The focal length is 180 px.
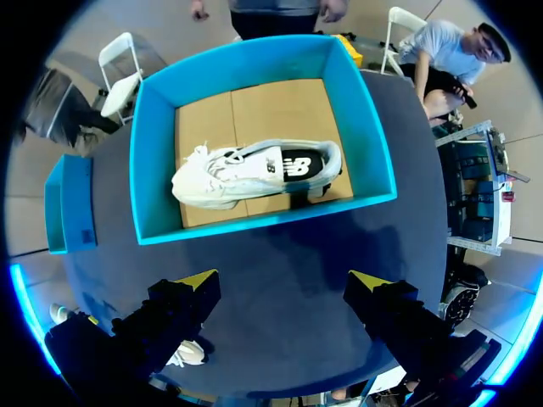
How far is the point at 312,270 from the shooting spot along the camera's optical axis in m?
0.344

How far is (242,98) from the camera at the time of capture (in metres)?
0.329

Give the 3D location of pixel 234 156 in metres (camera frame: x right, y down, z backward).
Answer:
(-0.069, -0.074, -0.240)

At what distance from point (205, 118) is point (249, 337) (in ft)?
1.691

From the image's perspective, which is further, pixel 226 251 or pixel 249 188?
pixel 226 251

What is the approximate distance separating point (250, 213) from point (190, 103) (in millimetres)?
298

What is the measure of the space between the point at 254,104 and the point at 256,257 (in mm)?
317

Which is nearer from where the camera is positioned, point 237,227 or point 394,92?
point 237,227

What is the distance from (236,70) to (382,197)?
341 mm

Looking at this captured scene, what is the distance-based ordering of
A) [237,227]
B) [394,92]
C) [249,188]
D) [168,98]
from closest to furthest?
[237,227] < [249,188] < [168,98] < [394,92]

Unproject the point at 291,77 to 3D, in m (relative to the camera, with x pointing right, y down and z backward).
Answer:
(0.018, -0.290, -0.319)

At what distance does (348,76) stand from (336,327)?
1.720 ft

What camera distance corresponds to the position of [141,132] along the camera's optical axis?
0.690ft

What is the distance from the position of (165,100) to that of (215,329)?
546mm

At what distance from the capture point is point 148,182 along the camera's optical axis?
0.772ft

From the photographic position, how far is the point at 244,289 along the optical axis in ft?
1.121

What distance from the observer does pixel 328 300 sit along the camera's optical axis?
34.6 centimetres

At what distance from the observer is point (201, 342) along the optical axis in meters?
0.343

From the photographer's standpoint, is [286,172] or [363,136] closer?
[363,136]

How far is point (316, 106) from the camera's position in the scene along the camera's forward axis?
1.092 feet

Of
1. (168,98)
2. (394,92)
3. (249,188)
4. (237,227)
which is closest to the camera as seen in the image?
(237,227)

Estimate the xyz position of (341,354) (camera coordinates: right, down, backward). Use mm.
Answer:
(161, 402, -352)

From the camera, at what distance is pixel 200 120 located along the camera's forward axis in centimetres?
32.7
